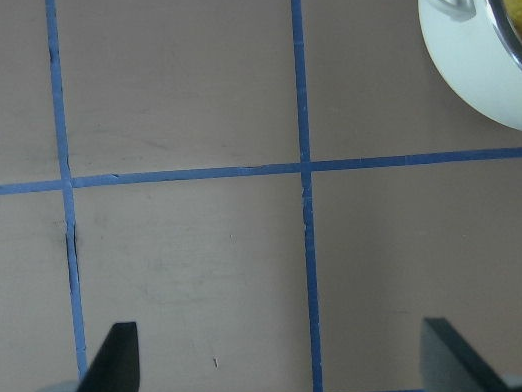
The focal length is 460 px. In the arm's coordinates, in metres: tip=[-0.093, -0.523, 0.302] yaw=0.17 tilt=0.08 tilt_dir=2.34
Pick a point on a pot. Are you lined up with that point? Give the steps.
Pot: at (500, 67)
Spot straight below the gripper: (265, 209)
Gap right in the image ≈ 0.168 m
Gap up in the image ≈ 0.117 m
Image right, in the arm's axes = (cos(yaw), sin(yaw)) = (cos(0.17), sin(0.17)) = (0.986, 0.169)
Image up, in the arm's axes = (-sin(yaw), cos(yaw)) = (-0.169, 0.986)
Move = gap right · image right + gap up · image up = 0.168 · (0.986, 0.169) + 0.117 · (-0.169, 0.986) = (0.146, 0.144) m
Goal = tip + move = (-0.093, -0.523) + (0.146, 0.144) = (0.053, -0.379) m
Distance to move = √(0.146² + 0.144²) = 0.205 m
Lined up (within 0.02 m)? 0.205 ≥ 0.02, so no
